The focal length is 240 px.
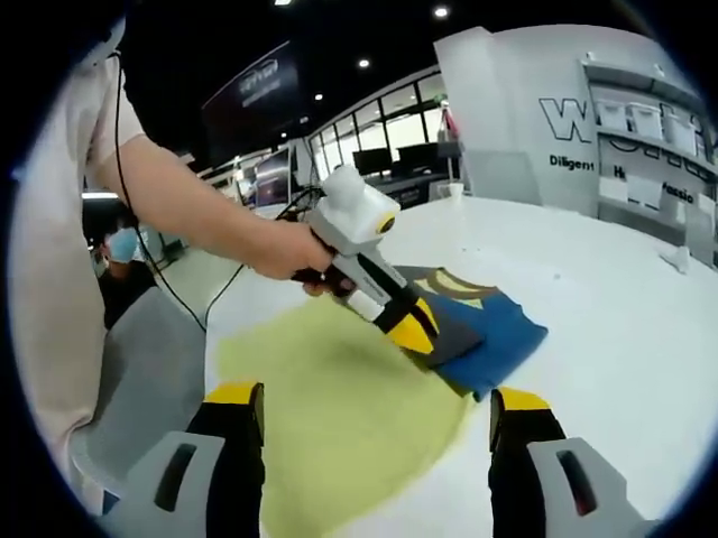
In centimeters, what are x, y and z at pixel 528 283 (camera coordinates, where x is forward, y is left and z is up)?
(36.0, -27.9, -0.3)

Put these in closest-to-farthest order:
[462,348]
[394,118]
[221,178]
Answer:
[462,348] < [394,118] < [221,178]

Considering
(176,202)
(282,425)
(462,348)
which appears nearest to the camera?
(176,202)

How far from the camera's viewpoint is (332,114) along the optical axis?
181.66 inches

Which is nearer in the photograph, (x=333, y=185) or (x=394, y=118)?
(x=333, y=185)

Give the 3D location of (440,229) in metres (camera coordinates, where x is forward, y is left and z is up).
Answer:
(0.682, -0.203, 0.156)

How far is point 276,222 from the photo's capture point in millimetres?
236

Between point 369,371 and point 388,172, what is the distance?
9.999ft

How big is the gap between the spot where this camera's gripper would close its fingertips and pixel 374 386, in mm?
142

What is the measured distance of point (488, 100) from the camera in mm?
1772

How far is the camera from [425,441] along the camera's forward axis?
0.18 m

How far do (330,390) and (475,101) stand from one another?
291.6 cm

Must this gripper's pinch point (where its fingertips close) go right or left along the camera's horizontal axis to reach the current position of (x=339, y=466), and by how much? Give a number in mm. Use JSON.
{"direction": "left", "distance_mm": 42}

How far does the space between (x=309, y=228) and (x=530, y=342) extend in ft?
0.96

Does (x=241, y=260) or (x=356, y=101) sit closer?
(x=241, y=260)

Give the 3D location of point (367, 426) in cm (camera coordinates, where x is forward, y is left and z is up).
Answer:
(20.7, 0.5, -14.6)

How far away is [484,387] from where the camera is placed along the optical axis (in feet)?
0.68

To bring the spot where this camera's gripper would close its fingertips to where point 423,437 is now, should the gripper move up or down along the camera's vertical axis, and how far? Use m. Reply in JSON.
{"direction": "down", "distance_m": 0.091}

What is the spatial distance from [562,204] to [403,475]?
2715 mm

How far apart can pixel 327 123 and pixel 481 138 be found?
4457 millimetres

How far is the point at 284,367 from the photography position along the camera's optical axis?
0.30 metres

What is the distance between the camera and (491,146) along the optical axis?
203.8 cm

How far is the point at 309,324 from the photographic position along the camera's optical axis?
1.262 ft

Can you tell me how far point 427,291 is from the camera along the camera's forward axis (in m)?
0.40

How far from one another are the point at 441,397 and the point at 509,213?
762mm

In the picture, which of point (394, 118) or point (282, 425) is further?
point (394, 118)

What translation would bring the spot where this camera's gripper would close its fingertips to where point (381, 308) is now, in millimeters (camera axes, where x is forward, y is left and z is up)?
(102, 2, 29)
